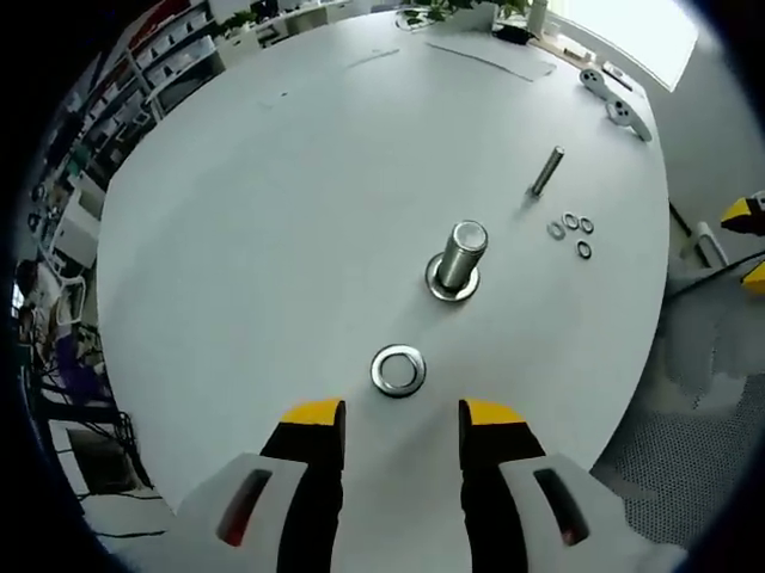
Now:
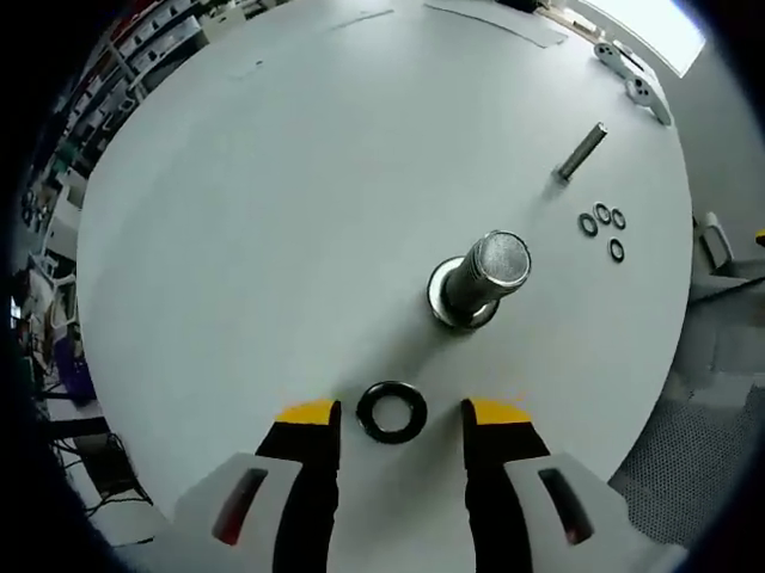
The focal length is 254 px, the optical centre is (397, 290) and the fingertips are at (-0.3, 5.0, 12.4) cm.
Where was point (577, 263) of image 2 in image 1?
[548, 262]
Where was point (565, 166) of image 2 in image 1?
[536, 184]
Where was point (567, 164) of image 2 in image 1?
[537, 182]
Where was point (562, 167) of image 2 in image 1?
[534, 185]
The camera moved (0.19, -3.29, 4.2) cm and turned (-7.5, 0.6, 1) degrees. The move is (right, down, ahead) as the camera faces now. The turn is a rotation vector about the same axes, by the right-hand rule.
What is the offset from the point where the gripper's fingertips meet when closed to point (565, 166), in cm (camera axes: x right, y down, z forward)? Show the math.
In image 1: (536, 184)
Lens distortion: too large to triangulate
Estimated depth ≈ 13.4 cm
Right of the camera ≈ 11.9 cm
Down from the camera ≈ -8.8 cm
Offset = (right, down, depth) − fingertips = (11.9, -8.8, 13.4) − (-0.3, 5.0, 12.4) = (12.2, -13.8, 1.0) cm
Between the fingers? no
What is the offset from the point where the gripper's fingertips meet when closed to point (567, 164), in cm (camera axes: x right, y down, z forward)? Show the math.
In image 1: (537, 182)
Lens distortion: too large to triangulate
Estimated depth ≈ 13.2 cm
Right of the camera ≈ 11.9 cm
Down from the camera ≈ -8.9 cm
Offset = (right, down, depth) − fingertips = (11.9, -8.9, 13.2) − (-0.3, 5.0, 12.4) = (12.2, -13.9, 0.8) cm
Between the fingers? no
